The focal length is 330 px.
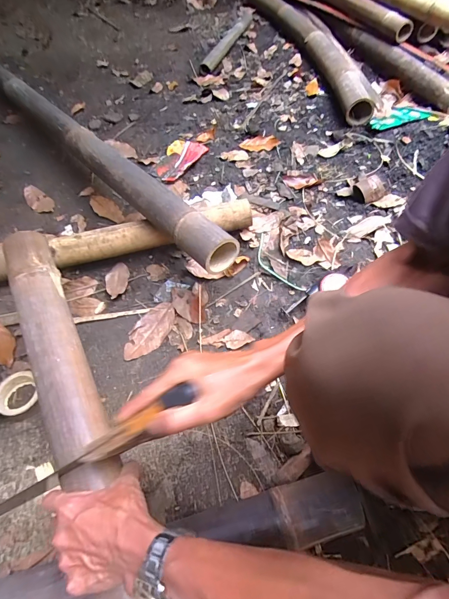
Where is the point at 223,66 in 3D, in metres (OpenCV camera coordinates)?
(-0.001, -0.871, 1.191)

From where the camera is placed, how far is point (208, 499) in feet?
1.593

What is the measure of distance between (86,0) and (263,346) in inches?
89.26

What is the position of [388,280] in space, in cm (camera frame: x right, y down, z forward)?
(17.4, -2.1, 34.1)

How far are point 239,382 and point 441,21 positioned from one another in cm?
123.6

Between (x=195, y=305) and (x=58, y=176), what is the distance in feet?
1.833

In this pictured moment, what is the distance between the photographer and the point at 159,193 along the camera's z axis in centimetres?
62.9

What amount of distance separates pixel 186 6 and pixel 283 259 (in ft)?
5.400

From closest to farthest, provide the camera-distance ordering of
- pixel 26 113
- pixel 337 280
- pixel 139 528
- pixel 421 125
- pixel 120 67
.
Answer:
pixel 139 528 → pixel 337 280 → pixel 421 125 → pixel 26 113 → pixel 120 67

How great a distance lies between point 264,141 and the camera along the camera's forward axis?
36.29 inches

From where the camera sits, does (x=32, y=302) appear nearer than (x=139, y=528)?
No

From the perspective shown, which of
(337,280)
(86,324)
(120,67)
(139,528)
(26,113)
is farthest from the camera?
(120,67)

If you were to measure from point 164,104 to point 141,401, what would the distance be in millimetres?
1062

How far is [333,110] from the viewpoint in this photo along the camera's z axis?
0.979 m

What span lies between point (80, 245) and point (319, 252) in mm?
494

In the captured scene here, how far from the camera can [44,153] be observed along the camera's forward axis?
3.199 feet

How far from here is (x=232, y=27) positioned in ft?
4.439

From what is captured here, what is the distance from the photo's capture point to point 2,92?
1.104 m

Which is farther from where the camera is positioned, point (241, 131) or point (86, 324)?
point (241, 131)

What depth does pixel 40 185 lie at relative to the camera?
34.60 inches

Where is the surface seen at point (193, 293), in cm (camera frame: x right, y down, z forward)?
(-6.2, -1.3, 69.3)

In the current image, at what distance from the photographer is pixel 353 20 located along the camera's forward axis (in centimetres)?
110.3

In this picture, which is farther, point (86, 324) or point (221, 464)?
point (86, 324)
